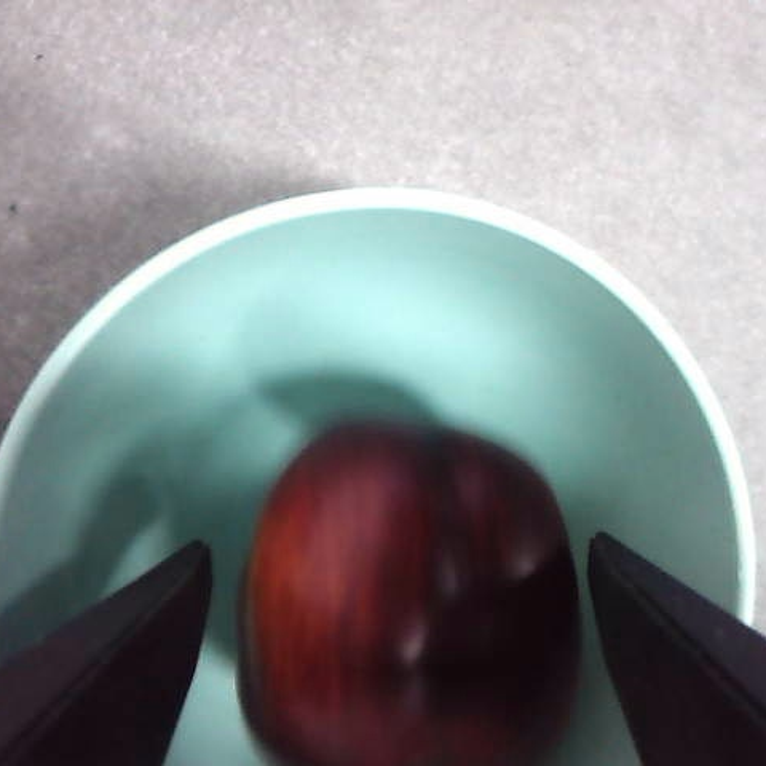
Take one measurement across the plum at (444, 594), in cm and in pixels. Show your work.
Real span ≈ 5.4 cm
Edges: (241, 594), (576, 594)
Span in pixels = 576 − 241 = 335 px
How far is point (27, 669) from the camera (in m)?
0.082
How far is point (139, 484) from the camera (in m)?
0.136
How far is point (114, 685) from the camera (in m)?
0.089
